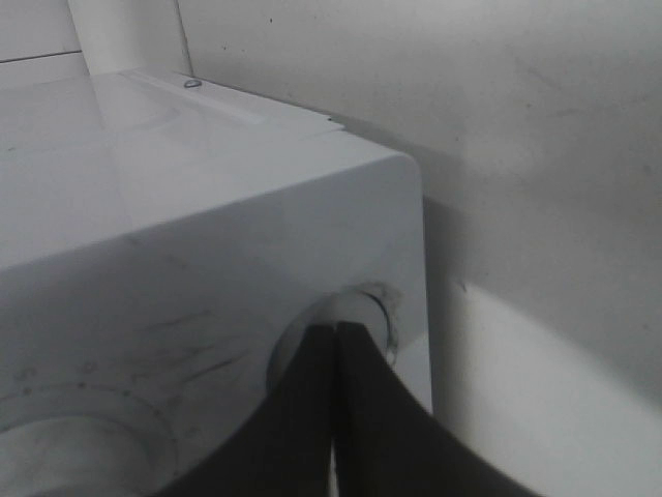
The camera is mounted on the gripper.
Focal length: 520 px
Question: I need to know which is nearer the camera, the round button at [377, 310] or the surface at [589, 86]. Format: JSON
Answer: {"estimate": "surface at [589, 86]"}

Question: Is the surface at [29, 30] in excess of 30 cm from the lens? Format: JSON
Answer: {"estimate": true}

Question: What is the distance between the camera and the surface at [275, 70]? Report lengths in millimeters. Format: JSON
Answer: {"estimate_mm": 227}

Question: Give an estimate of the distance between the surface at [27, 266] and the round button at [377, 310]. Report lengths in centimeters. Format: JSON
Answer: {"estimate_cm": 7.4}

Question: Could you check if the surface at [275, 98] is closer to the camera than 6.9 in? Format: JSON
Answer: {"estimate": false}

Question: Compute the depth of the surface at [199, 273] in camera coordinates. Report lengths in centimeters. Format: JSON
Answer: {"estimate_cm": 10.0}

